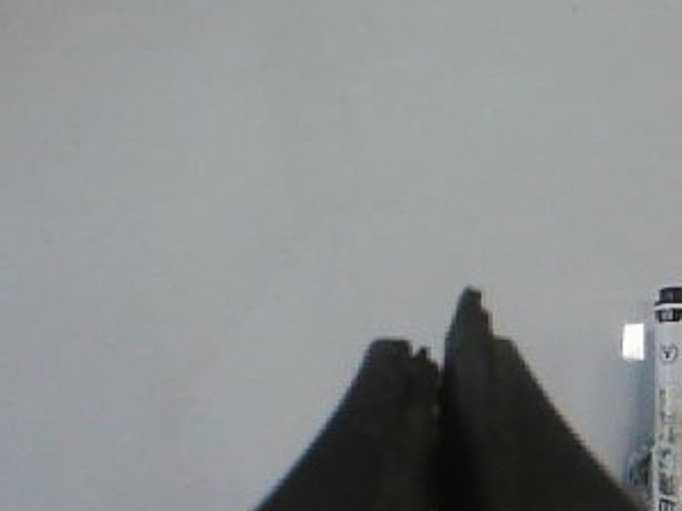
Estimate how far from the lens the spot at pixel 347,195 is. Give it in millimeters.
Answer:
399
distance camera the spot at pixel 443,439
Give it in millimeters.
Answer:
116
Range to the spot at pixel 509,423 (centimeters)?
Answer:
10.1
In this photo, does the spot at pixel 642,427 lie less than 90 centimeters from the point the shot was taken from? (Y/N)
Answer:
Y
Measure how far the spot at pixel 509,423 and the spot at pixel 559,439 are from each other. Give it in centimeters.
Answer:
0.5
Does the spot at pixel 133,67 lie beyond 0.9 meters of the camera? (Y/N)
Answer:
N
